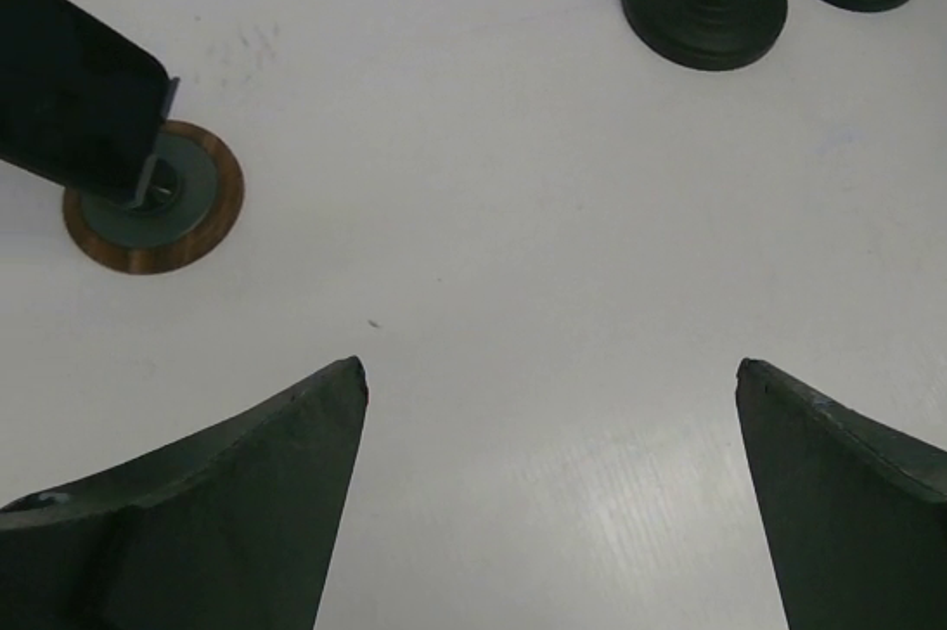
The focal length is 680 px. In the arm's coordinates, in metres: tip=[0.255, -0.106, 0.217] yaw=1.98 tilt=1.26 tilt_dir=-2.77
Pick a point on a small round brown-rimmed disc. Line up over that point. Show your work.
Small round brown-rimmed disc: at (186, 250)
Where the gripper would land: (516, 480)
Offset right in the image ≈ -0.179 m
Offset up in the image ≈ 0.117 m
Image right, in the arm's axes = (cos(yaw), sin(yaw)) = (cos(1.98), sin(1.98)) = (-0.398, 0.917)
Image up, in the arm's axes = (-sin(yaw), cos(yaw)) = (-0.917, -0.398)
Move = offset right × image right + offset up × image up = -0.179 × (-0.398, 0.917) + 0.117 × (-0.917, -0.398) = (-0.036, -0.211) m
Target = tip + move = (0.255, -0.106) + (-0.036, -0.211) = (0.219, -0.317) m
Distance to move = √((-0.036)² + (-0.211)²) = 0.214 m
Lined up to begin with (within 0.02 m)? 0.214 ≥ 0.02, so no
